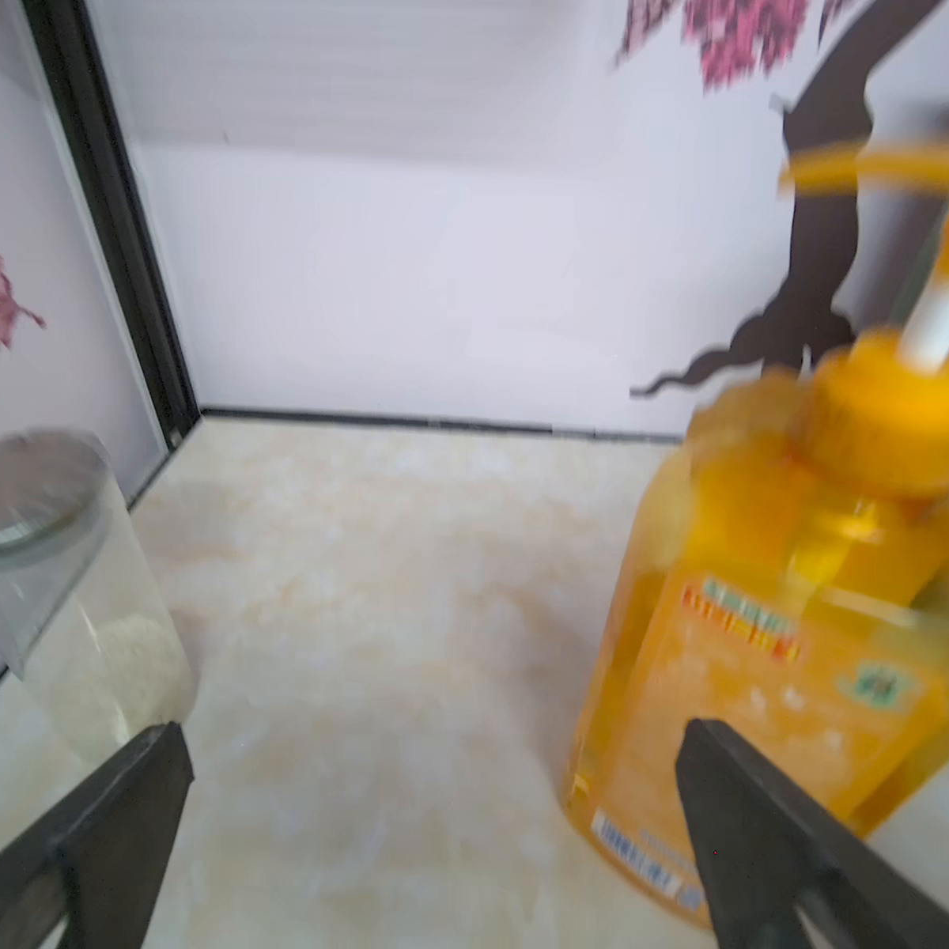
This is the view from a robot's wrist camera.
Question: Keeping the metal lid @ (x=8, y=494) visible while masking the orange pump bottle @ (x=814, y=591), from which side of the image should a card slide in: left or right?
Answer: right

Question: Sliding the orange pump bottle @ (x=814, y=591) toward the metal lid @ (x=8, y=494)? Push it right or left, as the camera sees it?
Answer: left

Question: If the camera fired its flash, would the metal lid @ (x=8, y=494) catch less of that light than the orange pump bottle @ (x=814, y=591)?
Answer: yes

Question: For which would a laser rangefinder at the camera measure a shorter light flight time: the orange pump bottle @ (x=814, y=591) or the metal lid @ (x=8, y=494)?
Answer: the orange pump bottle

